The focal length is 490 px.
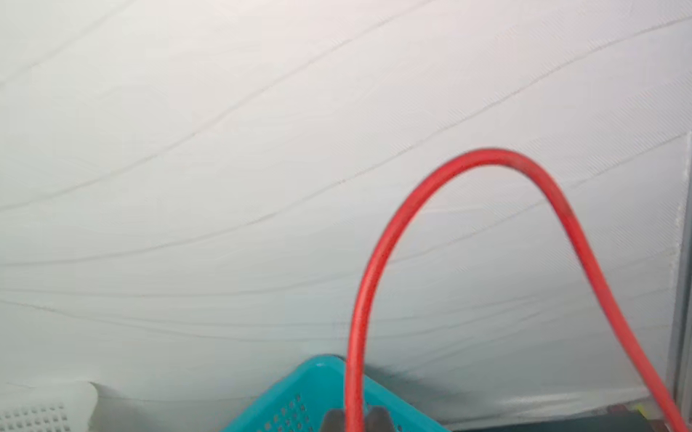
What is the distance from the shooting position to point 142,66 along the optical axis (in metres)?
0.443

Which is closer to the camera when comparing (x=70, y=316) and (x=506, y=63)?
(x=506, y=63)

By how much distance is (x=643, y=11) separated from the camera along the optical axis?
16.37 inches

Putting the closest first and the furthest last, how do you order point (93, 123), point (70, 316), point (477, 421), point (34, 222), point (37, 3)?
point (37, 3) < point (93, 123) < point (34, 222) < point (70, 316) < point (477, 421)

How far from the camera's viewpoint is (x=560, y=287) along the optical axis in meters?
0.551

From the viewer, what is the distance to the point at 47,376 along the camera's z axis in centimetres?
60.2

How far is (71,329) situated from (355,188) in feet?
1.184

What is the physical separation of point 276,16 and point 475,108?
0.662 ft

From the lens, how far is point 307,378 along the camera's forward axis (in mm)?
582

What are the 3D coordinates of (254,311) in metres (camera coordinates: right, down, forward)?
(-0.103, 0.099, 0.574)

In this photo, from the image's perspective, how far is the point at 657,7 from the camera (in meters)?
0.414

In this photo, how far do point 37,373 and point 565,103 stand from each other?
25.54 inches

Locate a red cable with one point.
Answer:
[358, 324]

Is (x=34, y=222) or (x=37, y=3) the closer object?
(x=37, y=3)

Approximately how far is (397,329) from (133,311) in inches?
11.86

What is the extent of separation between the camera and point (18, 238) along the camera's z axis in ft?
1.684

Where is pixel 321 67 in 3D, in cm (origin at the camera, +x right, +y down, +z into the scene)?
(-2.2, -13.1, 44.6)

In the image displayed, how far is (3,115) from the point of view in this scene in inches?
17.76
